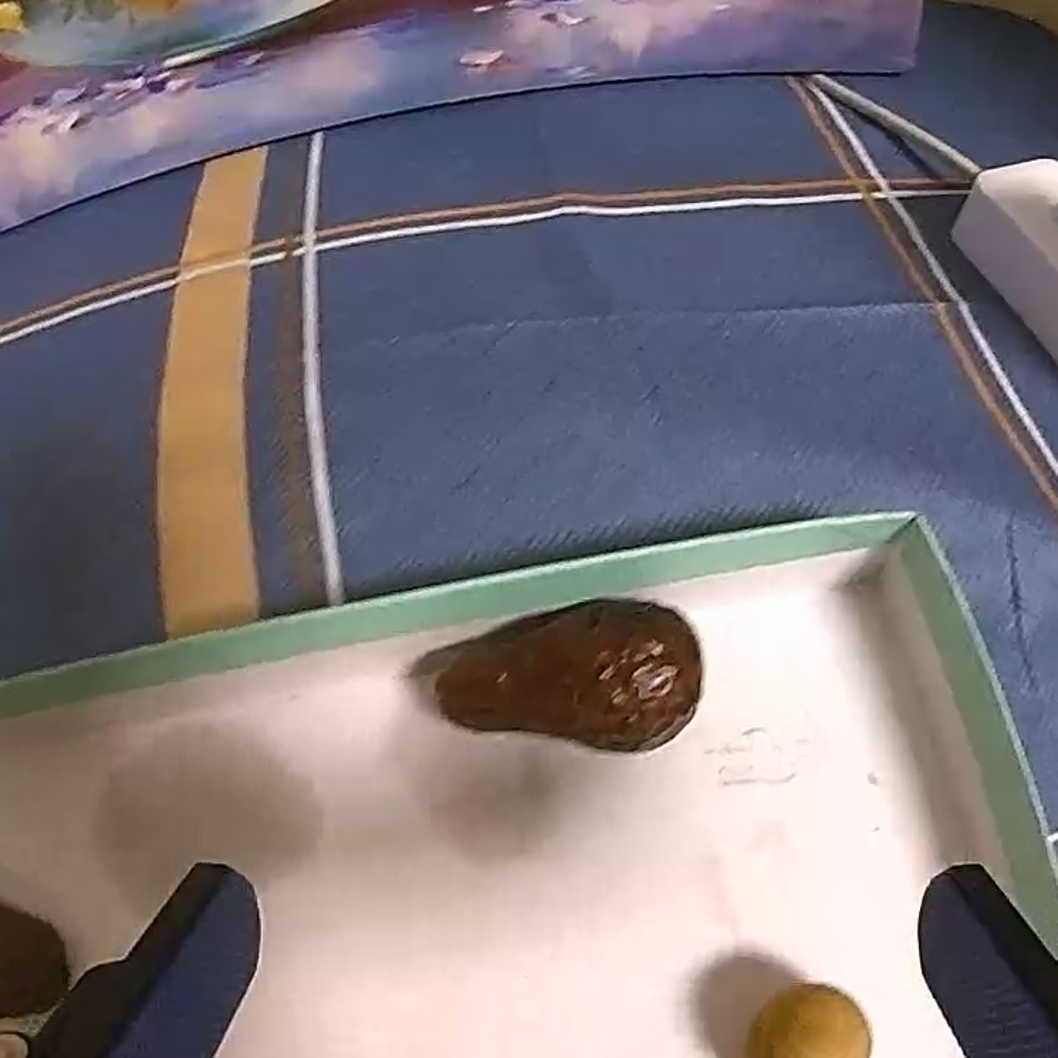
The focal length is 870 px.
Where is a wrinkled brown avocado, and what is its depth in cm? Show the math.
Pixel: (598, 673)
Edge pixels: (560, 737), (575, 606)
Span in pixels = √((575 − 560)² + (737 − 606)²) = 132 px
Actual span ≈ 2.7 cm
Depth = focal length × actual span ÷ span in pixels = 870 × 2.7 ÷ 132 = 17.8 cm
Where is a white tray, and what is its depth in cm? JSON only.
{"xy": [527, 949], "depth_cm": 17.5}
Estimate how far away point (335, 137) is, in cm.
28.1
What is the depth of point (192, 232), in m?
0.259
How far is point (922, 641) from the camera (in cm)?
19.0
